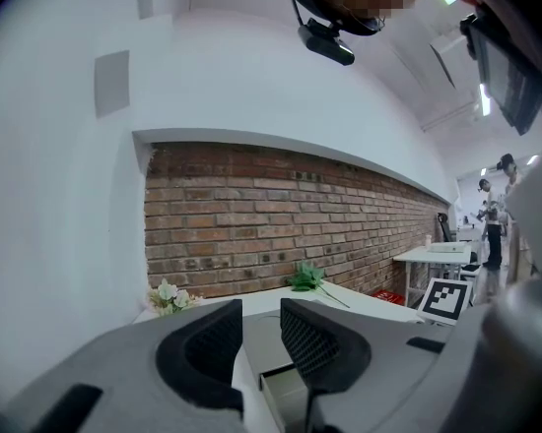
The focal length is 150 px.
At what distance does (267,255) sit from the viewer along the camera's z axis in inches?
25.49

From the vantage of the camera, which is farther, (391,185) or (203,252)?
(391,185)

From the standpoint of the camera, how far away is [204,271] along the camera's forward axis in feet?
1.764

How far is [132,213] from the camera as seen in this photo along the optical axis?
0.406 metres

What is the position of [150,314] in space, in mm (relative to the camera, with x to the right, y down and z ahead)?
(-395, 320, 338)

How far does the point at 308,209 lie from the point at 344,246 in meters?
0.326

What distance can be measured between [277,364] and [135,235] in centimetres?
58.3

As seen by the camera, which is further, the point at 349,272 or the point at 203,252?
the point at 349,272

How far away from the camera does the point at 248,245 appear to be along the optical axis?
624 mm

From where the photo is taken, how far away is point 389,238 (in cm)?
104.6

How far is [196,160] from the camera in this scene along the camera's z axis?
23.42 inches

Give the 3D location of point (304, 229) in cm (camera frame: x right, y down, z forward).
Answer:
(17.2, 6.6, 74.2)

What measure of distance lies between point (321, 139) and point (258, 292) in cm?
78.2

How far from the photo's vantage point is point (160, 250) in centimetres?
48.4

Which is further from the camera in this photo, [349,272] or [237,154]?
[349,272]

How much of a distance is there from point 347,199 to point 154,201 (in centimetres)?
103.7

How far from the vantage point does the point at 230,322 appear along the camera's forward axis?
0.249ft
